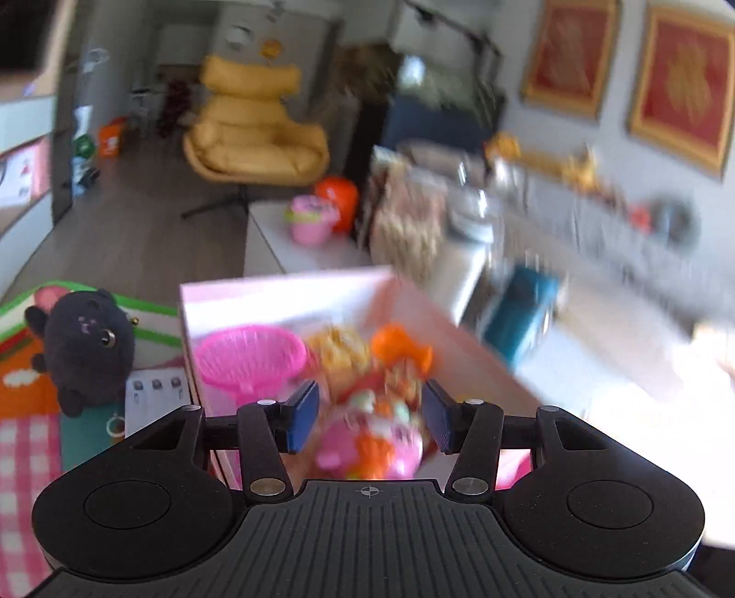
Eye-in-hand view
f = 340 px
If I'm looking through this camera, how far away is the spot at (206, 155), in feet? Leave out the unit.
4.4

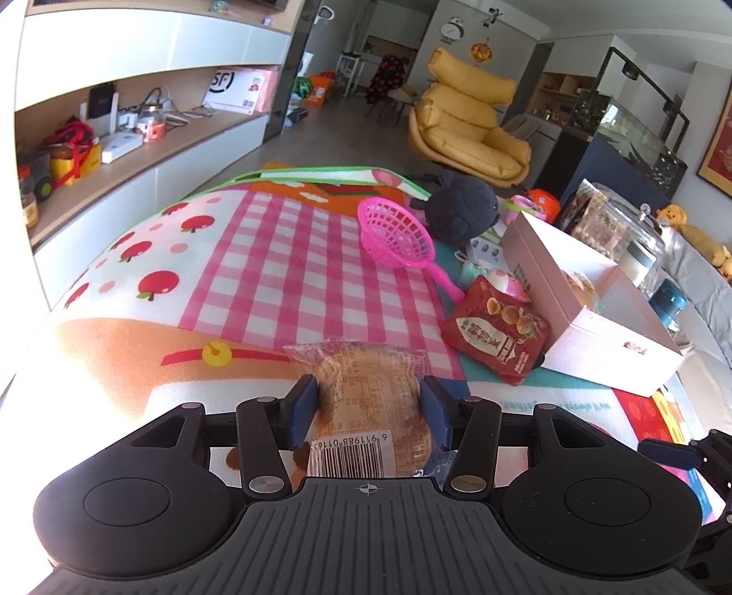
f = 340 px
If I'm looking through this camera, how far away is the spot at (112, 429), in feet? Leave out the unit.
0.4

